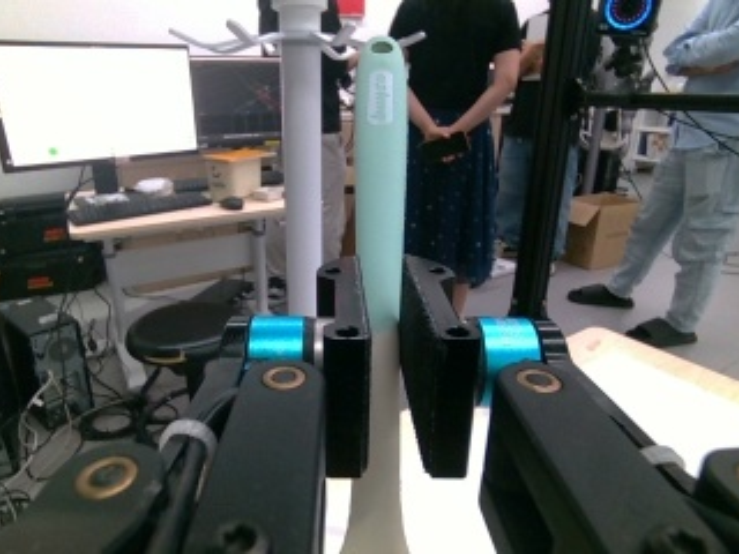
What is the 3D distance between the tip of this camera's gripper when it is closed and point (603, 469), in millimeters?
65

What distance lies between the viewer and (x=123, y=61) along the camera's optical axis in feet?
4.928

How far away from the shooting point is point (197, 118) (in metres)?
1.721

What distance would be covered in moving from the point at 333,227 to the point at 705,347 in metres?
1.607

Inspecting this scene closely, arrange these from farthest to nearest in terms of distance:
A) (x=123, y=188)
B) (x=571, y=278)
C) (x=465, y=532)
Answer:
(x=571, y=278), (x=123, y=188), (x=465, y=532)

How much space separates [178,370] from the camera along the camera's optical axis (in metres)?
1.176

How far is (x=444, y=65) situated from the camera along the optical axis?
1.700m

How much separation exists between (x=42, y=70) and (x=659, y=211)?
224.4cm

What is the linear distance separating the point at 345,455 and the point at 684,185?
225.8 centimetres

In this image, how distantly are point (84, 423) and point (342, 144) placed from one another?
1501mm

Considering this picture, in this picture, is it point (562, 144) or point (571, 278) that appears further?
point (571, 278)

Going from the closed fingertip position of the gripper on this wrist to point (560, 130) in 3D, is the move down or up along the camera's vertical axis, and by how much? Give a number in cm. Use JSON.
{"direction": "up", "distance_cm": 41.2}

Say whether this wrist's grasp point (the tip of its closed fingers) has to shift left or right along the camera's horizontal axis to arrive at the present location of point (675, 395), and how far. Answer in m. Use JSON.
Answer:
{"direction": "right", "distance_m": 0.408}

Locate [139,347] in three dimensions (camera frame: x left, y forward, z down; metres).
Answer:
(0.555, 1.170, 0.170)

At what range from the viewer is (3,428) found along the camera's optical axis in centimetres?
127.0

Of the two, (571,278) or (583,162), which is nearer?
(571,278)

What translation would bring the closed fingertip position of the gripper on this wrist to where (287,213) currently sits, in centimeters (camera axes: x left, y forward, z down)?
(4.2, 13.4, -3.9)

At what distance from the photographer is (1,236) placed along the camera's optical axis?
2.283m

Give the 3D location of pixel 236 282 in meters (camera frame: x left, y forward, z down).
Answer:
(0.673, 2.492, 0.029)

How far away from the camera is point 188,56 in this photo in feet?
5.337

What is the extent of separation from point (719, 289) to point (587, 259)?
2.081 feet

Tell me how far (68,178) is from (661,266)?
3.286 metres

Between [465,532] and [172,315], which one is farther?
[172,315]

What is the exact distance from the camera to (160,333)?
1.212m

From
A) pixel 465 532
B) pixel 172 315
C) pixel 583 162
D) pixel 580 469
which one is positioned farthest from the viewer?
pixel 583 162

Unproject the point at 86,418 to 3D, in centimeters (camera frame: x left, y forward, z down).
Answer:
(88.9, 150.7, 44.7)

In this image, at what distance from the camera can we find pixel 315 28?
0.714ft
